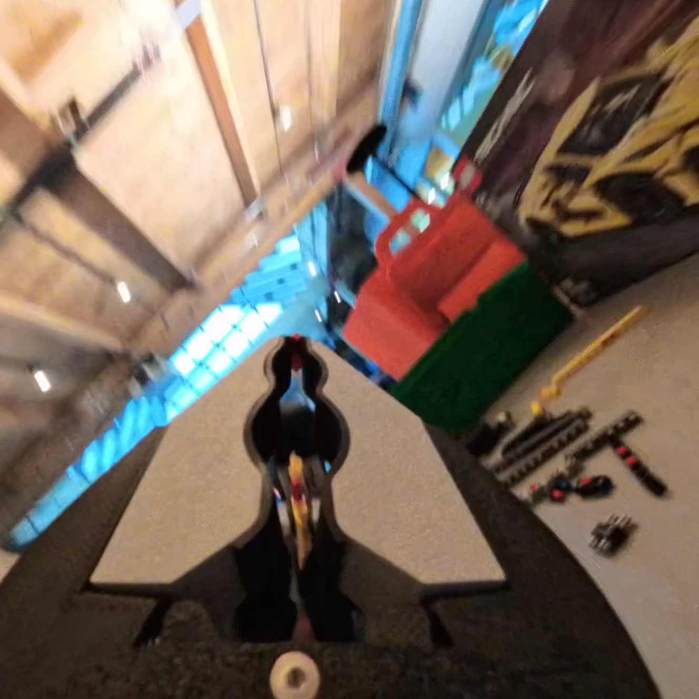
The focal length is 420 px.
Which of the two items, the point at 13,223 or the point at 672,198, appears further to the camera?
the point at 13,223

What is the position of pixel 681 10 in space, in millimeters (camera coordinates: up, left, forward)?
(243, -238, 366)

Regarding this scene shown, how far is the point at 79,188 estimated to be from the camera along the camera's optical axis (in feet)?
10.778

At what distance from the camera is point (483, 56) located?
216.39 inches

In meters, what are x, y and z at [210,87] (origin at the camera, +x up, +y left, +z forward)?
(2.189, 1.206, 3.717)

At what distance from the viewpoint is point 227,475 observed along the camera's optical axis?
3.08 inches

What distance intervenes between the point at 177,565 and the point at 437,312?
0.808 metres

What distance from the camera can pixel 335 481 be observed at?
0.079 m

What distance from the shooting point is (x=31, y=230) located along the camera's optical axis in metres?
3.110

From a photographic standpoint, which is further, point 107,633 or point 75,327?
point 75,327

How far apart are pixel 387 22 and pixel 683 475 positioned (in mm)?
6110

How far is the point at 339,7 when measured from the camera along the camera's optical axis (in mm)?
4007

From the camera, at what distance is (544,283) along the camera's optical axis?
620 millimetres

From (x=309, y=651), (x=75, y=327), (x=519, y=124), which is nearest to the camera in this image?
(x=309, y=651)

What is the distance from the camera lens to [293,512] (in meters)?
0.212

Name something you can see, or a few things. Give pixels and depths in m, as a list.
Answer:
- car-picture box (673, 128): 0.416 m
- yellow assembly (298, 511): 0.210 m
- green bin (482, 347): 0.606 m
- red bag (427, 276): 0.841 m

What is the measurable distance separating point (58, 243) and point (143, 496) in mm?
4248

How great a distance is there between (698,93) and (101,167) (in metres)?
3.883
